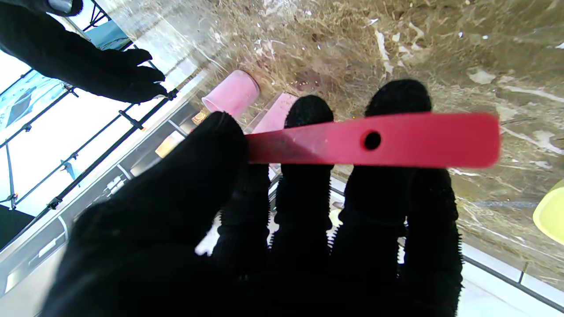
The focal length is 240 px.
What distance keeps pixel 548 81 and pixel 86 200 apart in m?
1.100

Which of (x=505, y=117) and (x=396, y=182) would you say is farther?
(x=505, y=117)

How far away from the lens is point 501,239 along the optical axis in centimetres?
31.0

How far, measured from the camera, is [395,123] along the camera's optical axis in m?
0.063

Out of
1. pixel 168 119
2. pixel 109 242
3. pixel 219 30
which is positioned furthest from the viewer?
pixel 168 119

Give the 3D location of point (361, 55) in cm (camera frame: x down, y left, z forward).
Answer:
(-9.7, -6.9, 21.7)

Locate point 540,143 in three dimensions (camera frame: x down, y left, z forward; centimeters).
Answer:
(-1.4, -19.2, 17.7)

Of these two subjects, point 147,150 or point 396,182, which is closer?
point 396,182

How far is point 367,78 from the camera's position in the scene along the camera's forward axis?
0.234 m

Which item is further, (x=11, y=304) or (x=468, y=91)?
(x=11, y=304)

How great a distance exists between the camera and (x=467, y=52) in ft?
0.527

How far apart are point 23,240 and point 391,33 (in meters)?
1.126

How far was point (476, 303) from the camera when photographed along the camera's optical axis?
31.8cm

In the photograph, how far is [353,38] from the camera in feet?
0.683

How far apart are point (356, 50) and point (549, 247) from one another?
0.306m

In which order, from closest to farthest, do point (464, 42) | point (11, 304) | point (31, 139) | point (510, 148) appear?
point (464, 42) → point (510, 148) → point (11, 304) → point (31, 139)

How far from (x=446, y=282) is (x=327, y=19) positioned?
20.9cm

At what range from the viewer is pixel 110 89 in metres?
0.247

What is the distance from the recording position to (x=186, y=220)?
0.201 feet

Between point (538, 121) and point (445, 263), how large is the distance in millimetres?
150

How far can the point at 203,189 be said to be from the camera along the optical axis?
0.068 m

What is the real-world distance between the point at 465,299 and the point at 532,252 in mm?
103

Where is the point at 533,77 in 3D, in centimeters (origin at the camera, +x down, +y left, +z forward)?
(-5.3, -15.5, 14.7)
